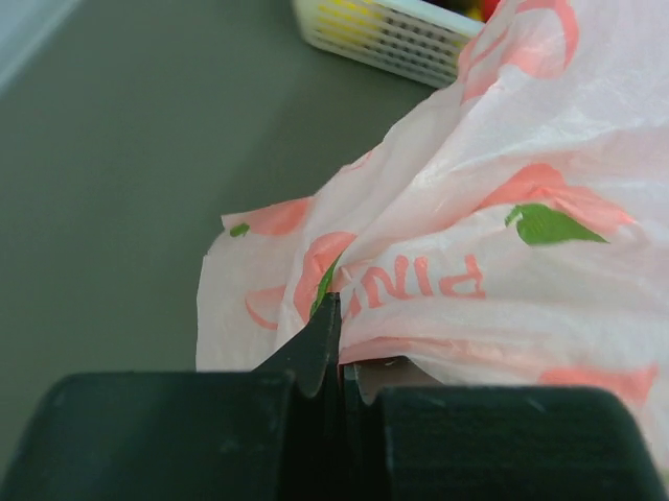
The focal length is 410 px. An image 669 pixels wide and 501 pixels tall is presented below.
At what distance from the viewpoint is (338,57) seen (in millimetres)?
379

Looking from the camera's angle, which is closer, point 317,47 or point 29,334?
point 29,334

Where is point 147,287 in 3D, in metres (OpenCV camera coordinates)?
(-0.138, 0.026, 0.292)

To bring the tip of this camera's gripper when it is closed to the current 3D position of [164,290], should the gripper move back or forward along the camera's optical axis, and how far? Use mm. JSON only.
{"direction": "forward", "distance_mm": 144}

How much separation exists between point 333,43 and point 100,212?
0.779 ft

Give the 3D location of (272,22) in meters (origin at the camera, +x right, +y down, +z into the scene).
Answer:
(-0.063, -0.214, 0.379)

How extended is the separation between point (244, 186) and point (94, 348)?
0.515ft

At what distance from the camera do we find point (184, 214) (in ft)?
1.022

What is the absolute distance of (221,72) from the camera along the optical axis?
13.92 inches

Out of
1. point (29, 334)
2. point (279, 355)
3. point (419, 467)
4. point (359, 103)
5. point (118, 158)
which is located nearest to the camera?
point (419, 467)

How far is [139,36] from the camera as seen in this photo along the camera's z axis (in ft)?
1.150

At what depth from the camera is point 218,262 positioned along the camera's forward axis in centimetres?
30.3

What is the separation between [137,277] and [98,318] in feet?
0.122

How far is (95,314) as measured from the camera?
0.281 m

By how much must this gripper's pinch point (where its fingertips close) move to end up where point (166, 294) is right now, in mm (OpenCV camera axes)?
(-125, 12, 143)

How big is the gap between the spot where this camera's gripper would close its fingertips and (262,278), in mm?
150

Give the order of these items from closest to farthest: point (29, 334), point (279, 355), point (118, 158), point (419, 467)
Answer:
point (419, 467)
point (279, 355)
point (29, 334)
point (118, 158)

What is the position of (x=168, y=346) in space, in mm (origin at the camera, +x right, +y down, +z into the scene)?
(-119, 66, 283)

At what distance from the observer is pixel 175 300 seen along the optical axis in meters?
0.292

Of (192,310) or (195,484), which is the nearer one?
(195,484)

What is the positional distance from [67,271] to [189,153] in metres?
0.124

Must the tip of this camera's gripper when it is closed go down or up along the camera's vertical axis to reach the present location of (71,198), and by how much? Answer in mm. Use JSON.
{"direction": "up", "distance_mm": 58}

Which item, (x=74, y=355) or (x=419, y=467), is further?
(x=74, y=355)

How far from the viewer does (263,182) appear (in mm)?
330

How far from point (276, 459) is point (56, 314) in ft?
1.014

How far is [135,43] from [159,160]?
116 millimetres

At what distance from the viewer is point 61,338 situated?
273 mm
